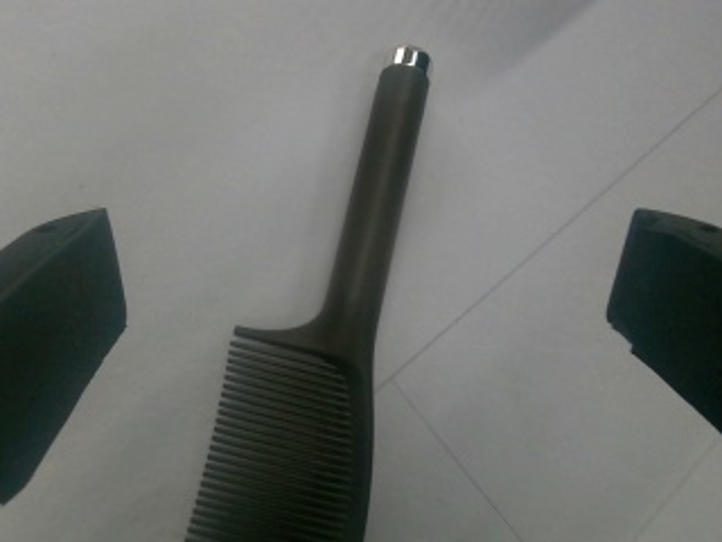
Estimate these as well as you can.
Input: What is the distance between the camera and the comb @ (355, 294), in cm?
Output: About 16.2 cm.
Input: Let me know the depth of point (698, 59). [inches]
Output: About 8.9 in.
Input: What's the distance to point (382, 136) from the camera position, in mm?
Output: About 175 mm.
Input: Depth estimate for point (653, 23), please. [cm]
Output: About 22.7 cm.
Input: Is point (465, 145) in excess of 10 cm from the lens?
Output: Yes.
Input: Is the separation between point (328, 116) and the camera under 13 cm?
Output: No.
